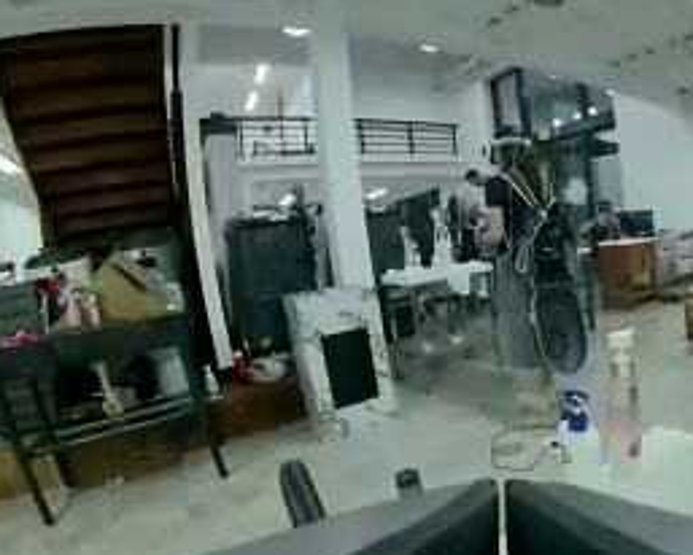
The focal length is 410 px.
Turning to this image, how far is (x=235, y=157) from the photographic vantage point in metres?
3.754

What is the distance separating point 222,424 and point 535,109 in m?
5.504

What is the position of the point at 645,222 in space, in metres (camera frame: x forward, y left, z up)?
(4.525, -4.032, 0.824)

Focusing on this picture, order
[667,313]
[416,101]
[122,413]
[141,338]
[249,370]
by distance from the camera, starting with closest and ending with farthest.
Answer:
[141,338]
[122,413]
[249,370]
[667,313]
[416,101]

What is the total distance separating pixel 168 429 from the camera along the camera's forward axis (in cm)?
233.6

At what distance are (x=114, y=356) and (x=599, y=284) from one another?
13.869ft

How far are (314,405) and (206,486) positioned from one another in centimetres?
70.3

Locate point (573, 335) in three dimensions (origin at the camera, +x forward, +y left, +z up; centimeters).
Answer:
(181.9, -112.7, -30.1)

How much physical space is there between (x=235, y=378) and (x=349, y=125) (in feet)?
5.804

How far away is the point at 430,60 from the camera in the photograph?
20.169 ft

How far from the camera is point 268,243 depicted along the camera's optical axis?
276.9 centimetres

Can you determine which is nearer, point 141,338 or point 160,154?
point 141,338

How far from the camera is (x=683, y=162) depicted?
13.753 ft

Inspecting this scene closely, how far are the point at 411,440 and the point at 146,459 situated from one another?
1.520 m

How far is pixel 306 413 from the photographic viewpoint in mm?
2604

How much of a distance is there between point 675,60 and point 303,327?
458.6cm

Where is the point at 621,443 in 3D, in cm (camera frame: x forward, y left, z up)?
(52.2, -42.7, -27.8)

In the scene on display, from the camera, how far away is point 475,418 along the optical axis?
6.822ft

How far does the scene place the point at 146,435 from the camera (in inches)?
89.98

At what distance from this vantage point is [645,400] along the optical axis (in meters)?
1.735

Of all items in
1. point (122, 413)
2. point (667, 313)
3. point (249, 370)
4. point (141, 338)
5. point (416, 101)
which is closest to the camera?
point (141, 338)

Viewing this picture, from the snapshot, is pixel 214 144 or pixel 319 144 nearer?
pixel 319 144

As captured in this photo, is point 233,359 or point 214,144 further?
point 214,144
